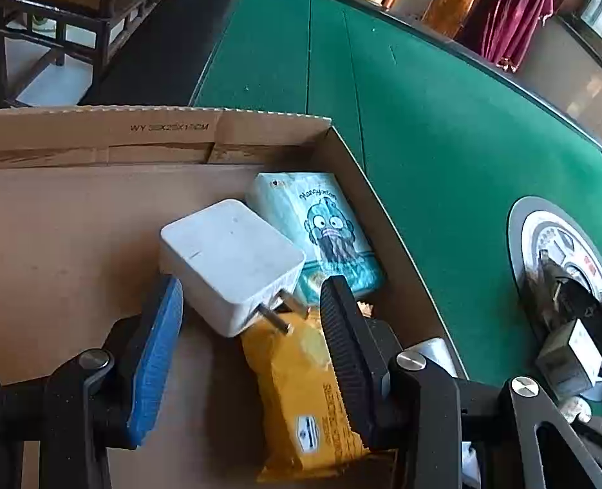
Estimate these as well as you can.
<question>Of pixel (375, 62) and pixel (89, 173), which is a longer way from the camera? Reply in plain English.</question>
<answer>Pixel (375, 62) lies farther out.</answer>
<question>What is the distance between the camera and pixel (322, 205)? Reply in plain English.</question>
<answer>Looks like 8.3 in.</answer>
<question>So how far away from us is pixel (107, 24) in this picture? Reply in plain English.</question>
<answer>Maybe 29.0 in.</answer>
<question>How far from the camera would you say pixel (205, 216) is? Reply in plain English.</question>
<answer>Pixel (205, 216) sits about 6.6 in away.</answer>
<question>how far away is pixel (469, 404) from pixel (107, 24)
Reply in plain English.</question>
<answer>38.5 in or so.</answer>
